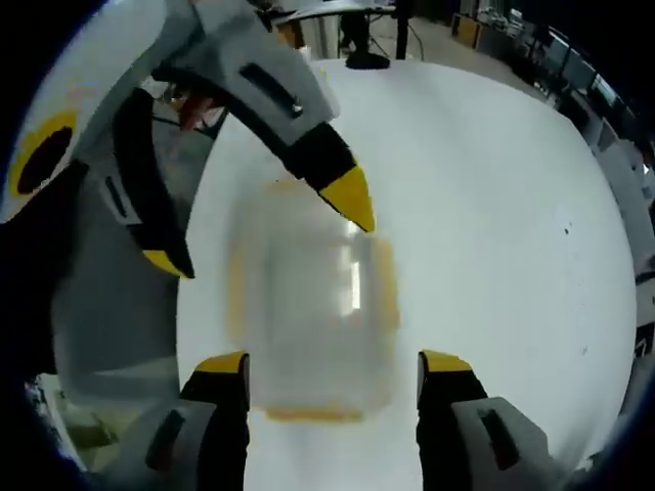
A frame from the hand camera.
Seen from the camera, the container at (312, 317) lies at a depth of 203mm.
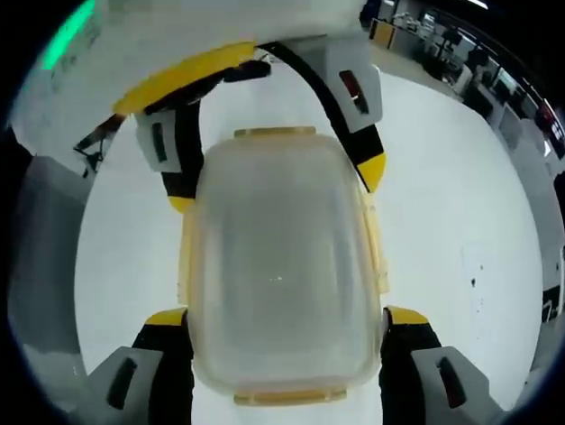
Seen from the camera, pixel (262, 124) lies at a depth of 239mm.
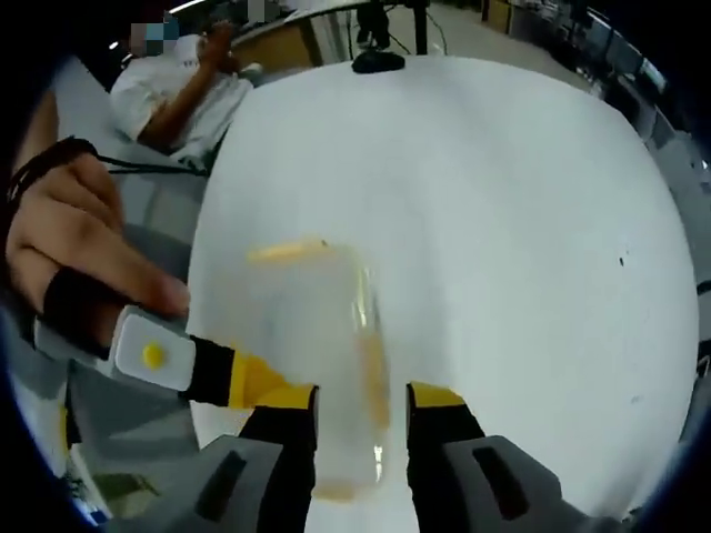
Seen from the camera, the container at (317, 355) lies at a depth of 205mm.
